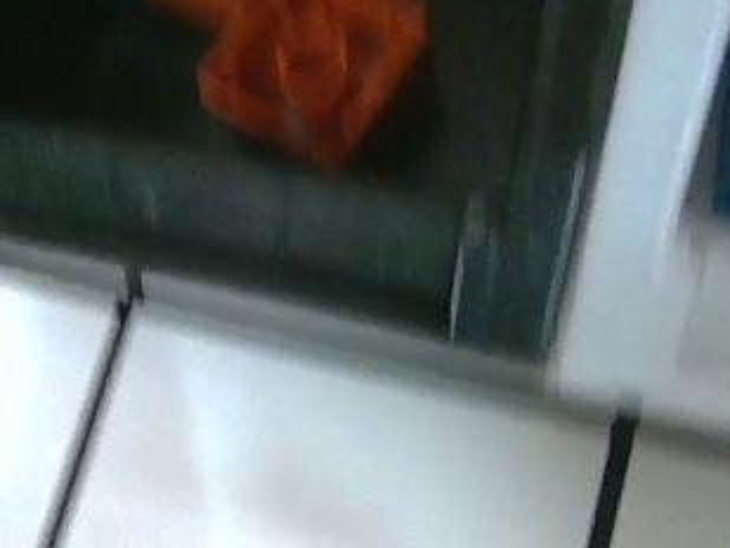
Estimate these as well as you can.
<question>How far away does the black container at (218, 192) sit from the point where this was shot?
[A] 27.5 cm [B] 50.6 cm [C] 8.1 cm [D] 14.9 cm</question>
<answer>D</answer>
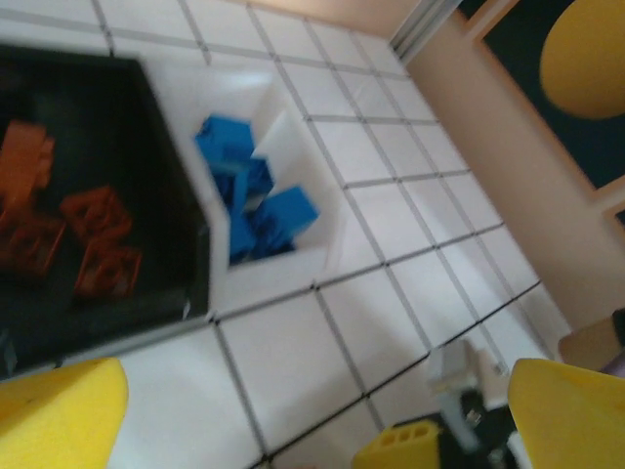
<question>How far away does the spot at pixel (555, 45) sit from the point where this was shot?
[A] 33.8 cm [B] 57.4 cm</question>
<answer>B</answer>
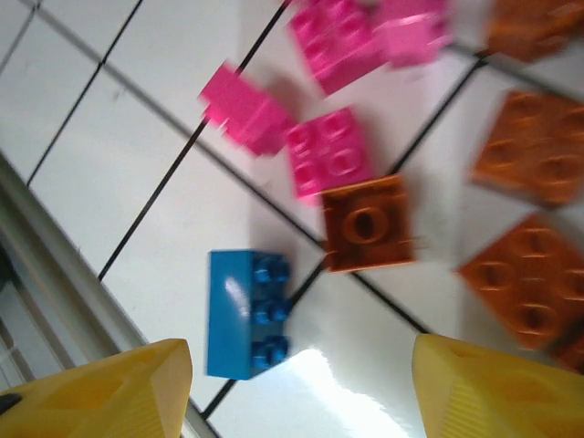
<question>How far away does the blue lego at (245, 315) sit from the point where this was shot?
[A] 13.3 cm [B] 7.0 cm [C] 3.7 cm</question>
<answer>A</answer>
